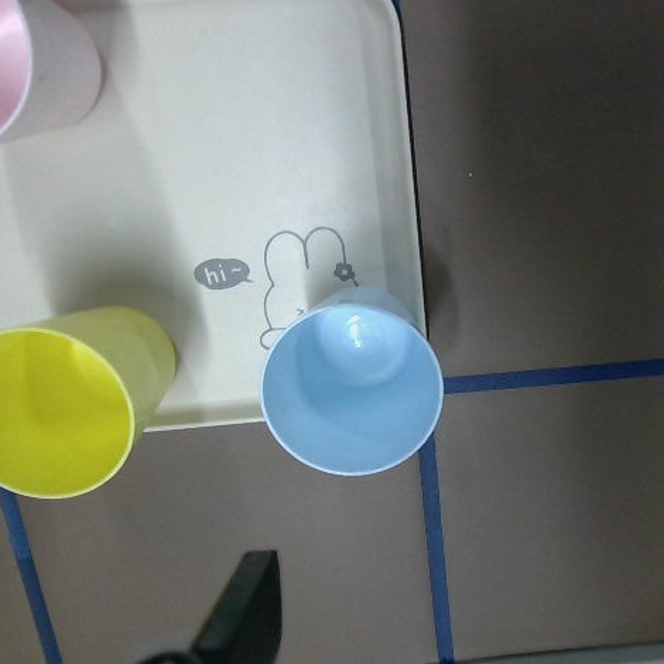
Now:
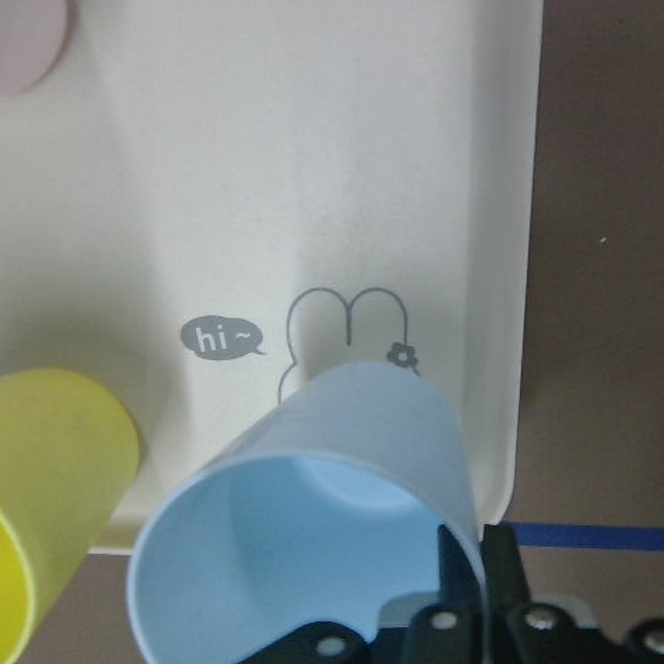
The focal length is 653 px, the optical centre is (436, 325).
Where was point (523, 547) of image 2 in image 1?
[450, 395]
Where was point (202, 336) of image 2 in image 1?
[209, 274]
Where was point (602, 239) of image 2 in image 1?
[469, 174]
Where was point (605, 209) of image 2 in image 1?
[464, 156]
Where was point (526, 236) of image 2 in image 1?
[414, 180]
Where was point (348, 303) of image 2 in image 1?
[303, 239]
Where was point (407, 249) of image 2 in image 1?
[338, 198]
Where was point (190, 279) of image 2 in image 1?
[196, 235]
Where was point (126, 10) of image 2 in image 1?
[136, 63]
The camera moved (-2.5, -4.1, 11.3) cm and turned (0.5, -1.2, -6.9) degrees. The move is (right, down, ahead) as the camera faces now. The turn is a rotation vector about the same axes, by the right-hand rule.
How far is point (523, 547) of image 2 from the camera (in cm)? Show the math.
In image 1: (450, 395)
Lens distortion: small
Corrected for the turn = (450, 395) rotated by (-0.5, 1.2, 6.9) degrees = (455, 403)
Shift in y = 403 - 547 = -144 px
Pixels from centre = 403 - 325 = 78 px
Depth = (focal length * move down - pixels from centre * move ahead) / shift = (653 * (-4.1) - 78 * 11.3) / (-144) = (-2677.3 - 881.4) / (-144) = -3558.7 / (-144) = 24.7 cm
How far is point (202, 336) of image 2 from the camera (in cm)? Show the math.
In image 1: (209, 274)
Lens distortion: small
Corrected for the turn = (209, 274) rotated by (-0.5, 1.2, 6.9) degrees = (232, 254)
Shift in y = 254 - 336 = -82 px
Pixels from centre = 254 - 325 = -71 px
Depth = (focal length * move down - pixels from centre * move ahead) / shift = (653 * (-4.1) - (-71) * 11.3) / (-82) = (-2677.3 - (-802.3)) / (-82) = -1875 / (-82) = 22.9 cm
